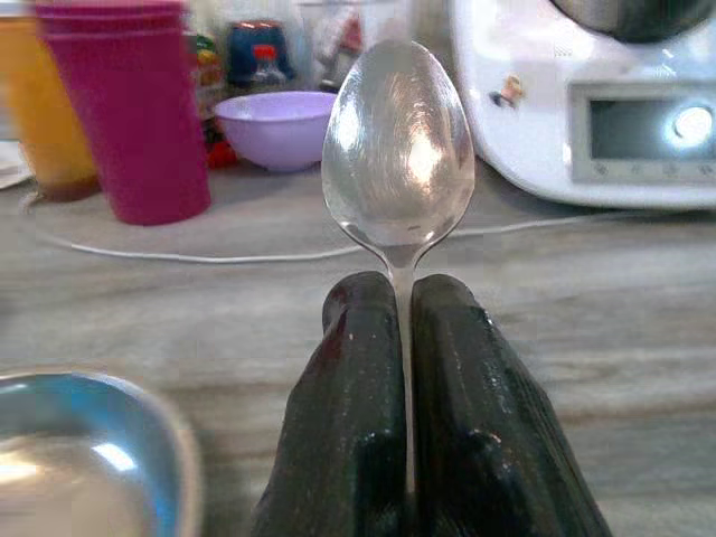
Find the depth of the surface at (x=276, y=208). Roughly is fine.
40cm.
closest to cam between the spoon near (x=398, y=144) and the surface at (x=35, y=302)?
The spoon near (x=398, y=144).
How far is the surface at (x=35, y=302) away from the spoon near (x=398, y=144)? Roughly is fine.
27cm.
Compute the depth of the surface at (x=493, y=300) in camera coordinates. Roughly is fine.
27cm.
Which of the surface at (x=397, y=100) and the surface at (x=192, y=399) is at the front, depth-wise?
The surface at (x=397, y=100).
Estimate, in the real 3D scene, the distance from the surface at (x=649, y=34) to the surface at (x=493, y=300). Roughly is fine.
27cm.
what's the real distance the surface at (x=192, y=399) to the surface at (x=397, y=100)
Roughly is fine.
16cm.
